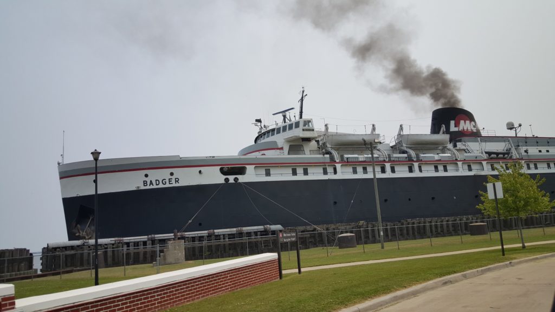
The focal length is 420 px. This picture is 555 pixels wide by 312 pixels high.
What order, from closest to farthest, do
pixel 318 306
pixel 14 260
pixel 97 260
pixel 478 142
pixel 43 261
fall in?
pixel 318 306 < pixel 97 260 < pixel 14 260 < pixel 43 261 < pixel 478 142

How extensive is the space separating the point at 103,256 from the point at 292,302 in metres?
20.9

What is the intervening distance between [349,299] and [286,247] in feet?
74.3

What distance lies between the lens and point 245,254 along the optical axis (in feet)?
94.4

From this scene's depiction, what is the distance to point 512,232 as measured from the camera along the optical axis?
3753 centimetres

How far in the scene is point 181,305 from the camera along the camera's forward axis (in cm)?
905

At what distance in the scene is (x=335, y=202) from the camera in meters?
35.9

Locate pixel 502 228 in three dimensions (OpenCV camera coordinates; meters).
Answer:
(22.38, 7.25, 41.38)

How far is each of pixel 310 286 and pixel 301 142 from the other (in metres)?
28.1

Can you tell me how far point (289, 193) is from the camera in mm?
34188

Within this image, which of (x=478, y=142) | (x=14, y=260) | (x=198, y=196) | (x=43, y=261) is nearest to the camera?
(x=14, y=260)

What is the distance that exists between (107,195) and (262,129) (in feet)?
60.3

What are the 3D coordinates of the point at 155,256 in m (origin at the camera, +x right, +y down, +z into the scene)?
(-7.87, 6.48, 26.81)

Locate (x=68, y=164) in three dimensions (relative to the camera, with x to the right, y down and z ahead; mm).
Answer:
(-15813, 634, 31422)

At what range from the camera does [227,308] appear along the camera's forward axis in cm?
856

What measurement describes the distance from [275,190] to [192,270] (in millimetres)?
23933

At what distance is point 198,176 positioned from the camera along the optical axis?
3177 centimetres

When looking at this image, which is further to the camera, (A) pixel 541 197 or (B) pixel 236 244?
(B) pixel 236 244

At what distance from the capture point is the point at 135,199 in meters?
30.3

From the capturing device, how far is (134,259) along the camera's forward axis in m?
26.5

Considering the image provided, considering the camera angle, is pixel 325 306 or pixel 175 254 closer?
pixel 325 306

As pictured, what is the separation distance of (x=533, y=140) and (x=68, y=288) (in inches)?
2024

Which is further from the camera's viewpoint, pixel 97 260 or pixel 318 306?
pixel 97 260
